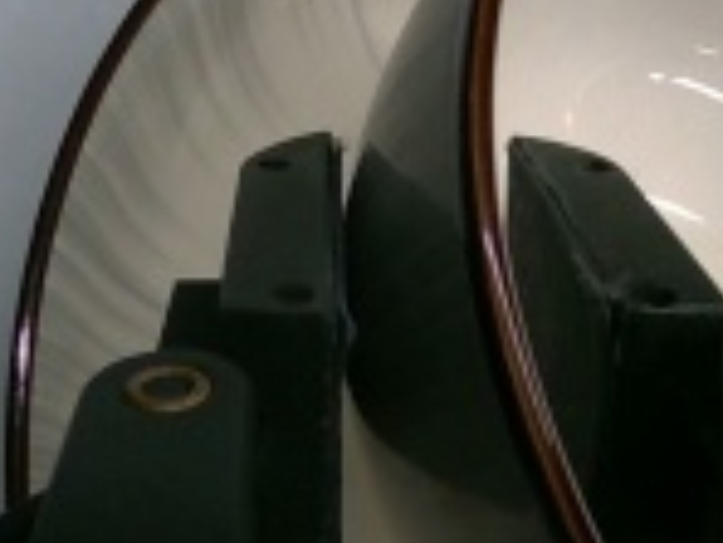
Question: Compute the depth of point (90, 26) in camera coordinates.
[A] 68 millimetres
[B] 145 millimetres
[C] 312 millimetres
Answer: [B]

Question: please estimate depth for point (647, 286)
[A] 79 millimetres
[B] 49 millimetres
Answer: [A]

Question: Find the depth of point (100, 413).
[A] 106 millimetres
[B] 69 millimetres
Answer: [B]

Question: Is point (271, 320) at less than 46 millimetres from the camera?
[A] No
[B] Yes
Answer: [A]

